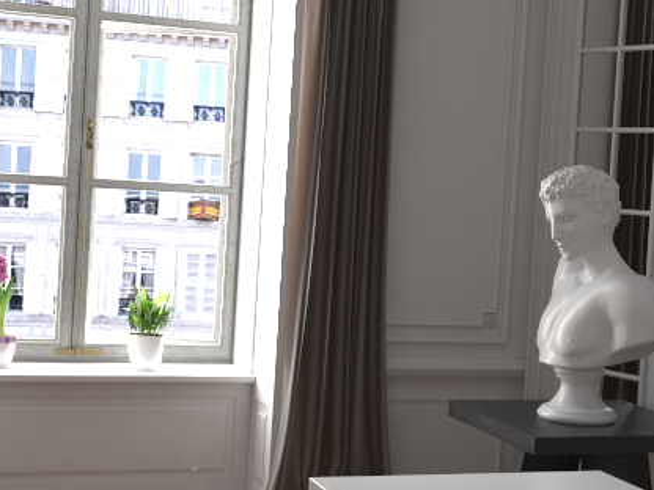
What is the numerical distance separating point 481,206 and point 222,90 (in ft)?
11.6

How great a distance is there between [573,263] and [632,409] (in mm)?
643

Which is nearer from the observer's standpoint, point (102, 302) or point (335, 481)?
point (335, 481)

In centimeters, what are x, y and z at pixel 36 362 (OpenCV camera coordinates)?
(-126, 51, 618)

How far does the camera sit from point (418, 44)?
591 centimetres

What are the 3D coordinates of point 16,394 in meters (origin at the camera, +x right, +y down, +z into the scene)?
(-1.27, 0.62, 5.85)

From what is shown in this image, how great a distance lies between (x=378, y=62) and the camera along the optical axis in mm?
5713

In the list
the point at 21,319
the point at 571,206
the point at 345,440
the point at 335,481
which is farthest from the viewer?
the point at 21,319

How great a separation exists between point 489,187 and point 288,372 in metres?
1.21

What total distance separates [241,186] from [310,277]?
33.8 inches

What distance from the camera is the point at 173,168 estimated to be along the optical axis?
9.17 meters

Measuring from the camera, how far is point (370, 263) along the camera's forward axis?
581 centimetres

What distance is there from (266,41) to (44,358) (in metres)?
1.69

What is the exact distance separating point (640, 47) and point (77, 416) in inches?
110

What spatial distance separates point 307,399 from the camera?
18.8 feet

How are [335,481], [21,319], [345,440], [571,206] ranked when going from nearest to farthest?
[335,481]
[571,206]
[345,440]
[21,319]

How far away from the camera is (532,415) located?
5.02 meters

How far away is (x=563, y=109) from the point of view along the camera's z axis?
591 cm

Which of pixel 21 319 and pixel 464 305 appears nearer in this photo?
pixel 464 305

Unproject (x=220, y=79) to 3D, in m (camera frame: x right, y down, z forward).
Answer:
(-0.69, -1.09, 9.18)

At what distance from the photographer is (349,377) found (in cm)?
573

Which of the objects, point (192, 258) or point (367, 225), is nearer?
point (367, 225)

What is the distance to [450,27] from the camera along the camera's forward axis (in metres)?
5.94
